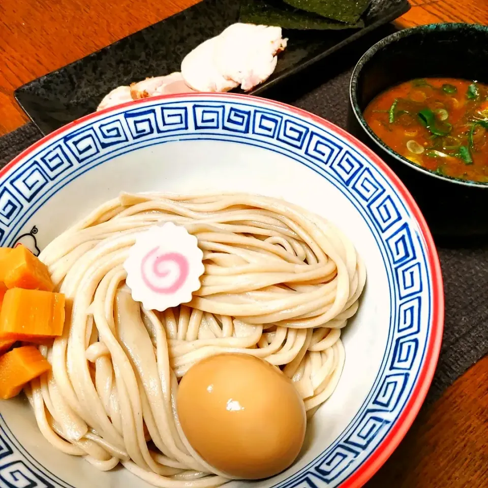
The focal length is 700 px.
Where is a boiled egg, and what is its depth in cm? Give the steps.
Pixel: (242, 415)
Edge pixels: (188, 370), (294, 460)
Apparent size = sqrt((294 - 188)**2 + (460 - 370)**2) = 139 px
Actual size ~ 5.3 cm
Distance = focal length * actual size / apparent size = 700 * 5.3 / 139 = 26.7 cm
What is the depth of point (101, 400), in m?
0.29
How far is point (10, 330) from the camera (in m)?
0.27
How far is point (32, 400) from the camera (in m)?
0.29
